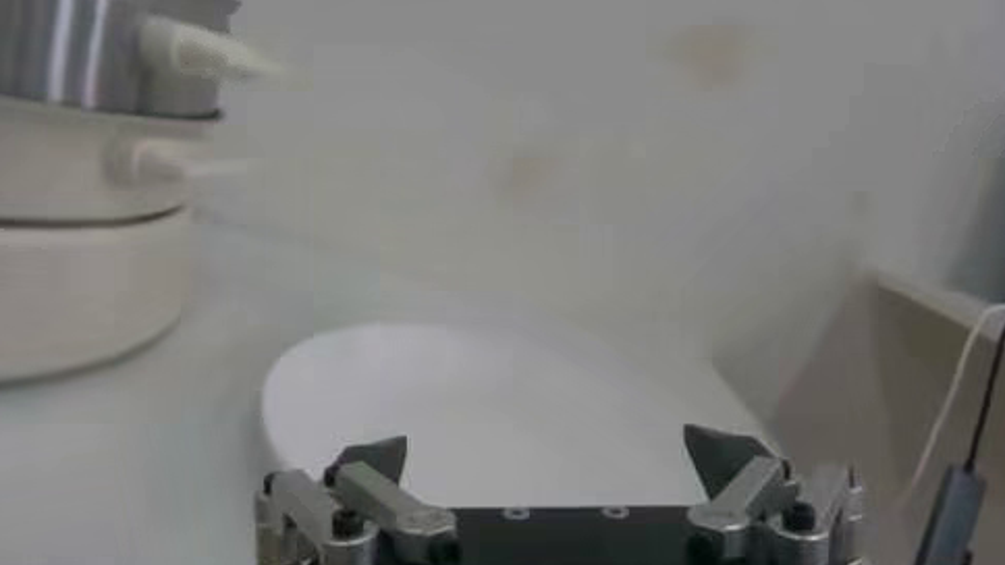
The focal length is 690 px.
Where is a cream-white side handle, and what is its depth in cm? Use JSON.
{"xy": [183, 50], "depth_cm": 33.8}
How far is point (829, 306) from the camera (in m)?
0.771
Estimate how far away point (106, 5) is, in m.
0.317
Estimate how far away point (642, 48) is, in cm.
69.9
